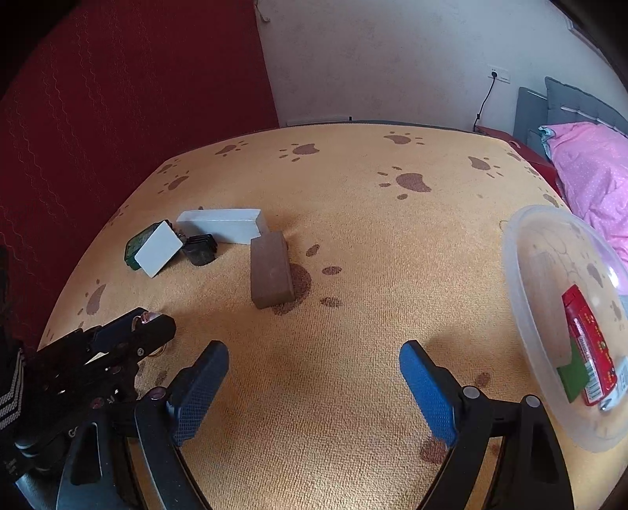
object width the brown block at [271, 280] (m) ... 0.029
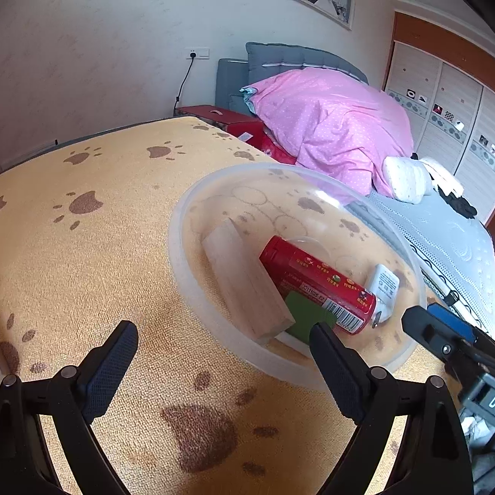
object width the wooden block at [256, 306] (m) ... 0.032
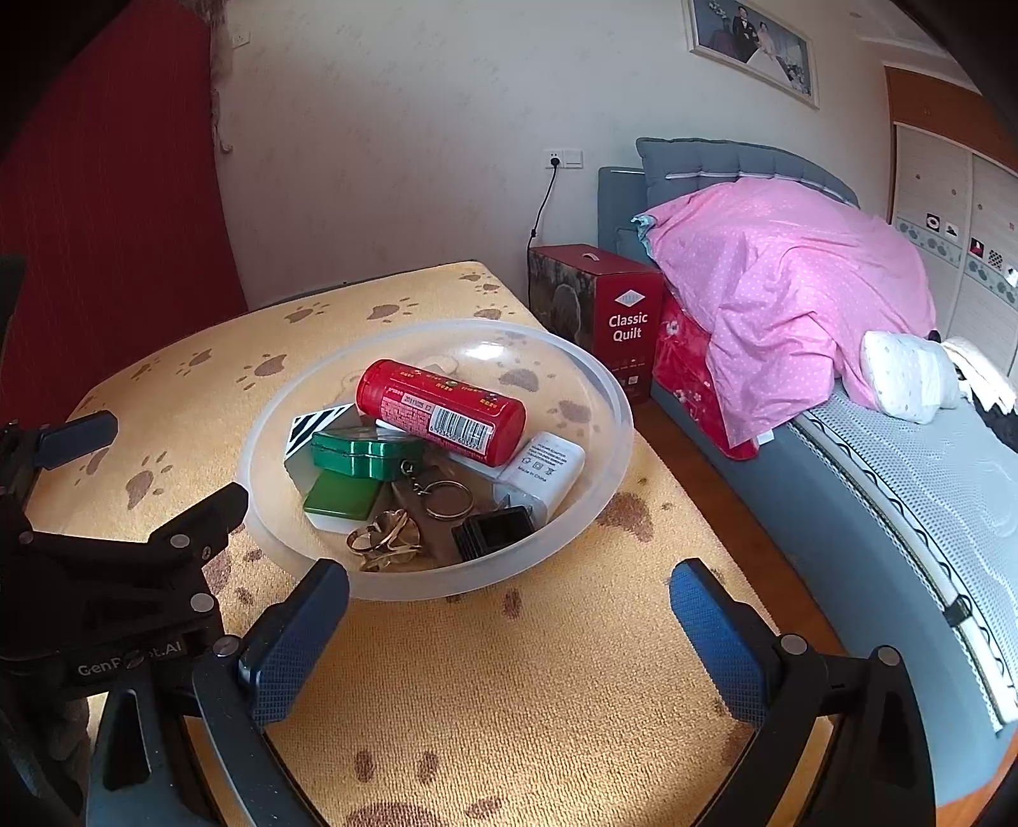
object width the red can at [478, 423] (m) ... 0.032
